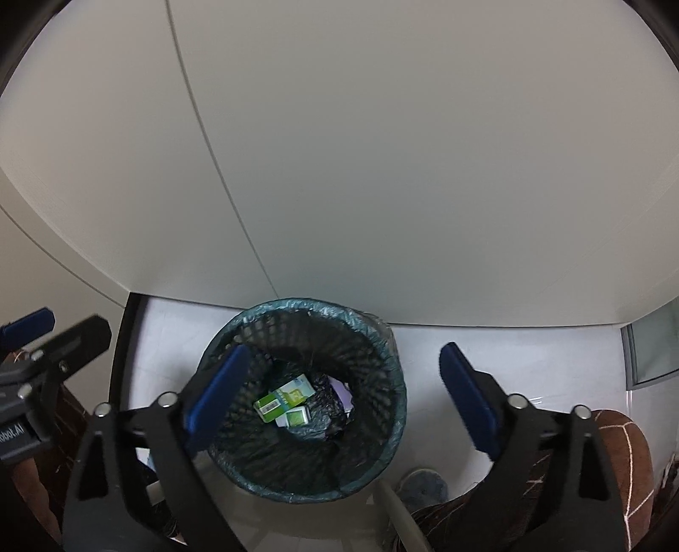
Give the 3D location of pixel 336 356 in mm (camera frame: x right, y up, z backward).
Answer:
(-18, -147, -467)

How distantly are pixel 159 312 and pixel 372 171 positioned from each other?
686mm

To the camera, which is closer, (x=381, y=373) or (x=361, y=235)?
(x=361, y=235)

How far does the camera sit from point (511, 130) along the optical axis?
0.12 meters

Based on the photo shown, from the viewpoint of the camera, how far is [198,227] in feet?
0.80

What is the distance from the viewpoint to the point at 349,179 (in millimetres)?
179

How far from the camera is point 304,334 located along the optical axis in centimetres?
40.6

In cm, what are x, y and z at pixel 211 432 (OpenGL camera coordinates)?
(-4.8, -5.6, -7.2)

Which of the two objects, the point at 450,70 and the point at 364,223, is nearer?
the point at 450,70

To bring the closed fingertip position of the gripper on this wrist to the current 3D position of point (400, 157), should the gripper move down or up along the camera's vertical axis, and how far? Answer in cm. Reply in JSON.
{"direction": "up", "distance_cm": 11.4}

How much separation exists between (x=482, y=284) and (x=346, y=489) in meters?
0.32

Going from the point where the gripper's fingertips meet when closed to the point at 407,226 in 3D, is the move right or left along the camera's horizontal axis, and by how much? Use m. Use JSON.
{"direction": "right", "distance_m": 0.052}

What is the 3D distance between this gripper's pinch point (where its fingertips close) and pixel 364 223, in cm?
12.6

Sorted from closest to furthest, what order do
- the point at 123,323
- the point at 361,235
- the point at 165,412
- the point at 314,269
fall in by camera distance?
the point at 165,412 < the point at 361,235 < the point at 314,269 < the point at 123,323

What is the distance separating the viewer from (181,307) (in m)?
0.58

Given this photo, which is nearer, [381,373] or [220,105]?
[220,105]

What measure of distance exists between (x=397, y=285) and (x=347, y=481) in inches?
10.41

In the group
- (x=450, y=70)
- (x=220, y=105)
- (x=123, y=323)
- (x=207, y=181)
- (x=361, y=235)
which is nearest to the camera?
(x=450, y=70)

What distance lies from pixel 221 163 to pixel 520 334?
735mm

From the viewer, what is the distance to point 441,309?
40.7 centimetres

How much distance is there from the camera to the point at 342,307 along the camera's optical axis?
343 millimetres

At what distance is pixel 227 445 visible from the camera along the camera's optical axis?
0.909ft

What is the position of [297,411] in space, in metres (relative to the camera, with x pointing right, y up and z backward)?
(-0.098, -0.268, -0.465)

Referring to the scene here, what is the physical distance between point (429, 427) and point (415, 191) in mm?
523

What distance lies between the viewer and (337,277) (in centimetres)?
32.3

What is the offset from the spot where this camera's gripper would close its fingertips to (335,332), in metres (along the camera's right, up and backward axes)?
(-0.018, -0.046, -0.248)

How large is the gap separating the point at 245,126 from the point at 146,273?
39.1 centimetres
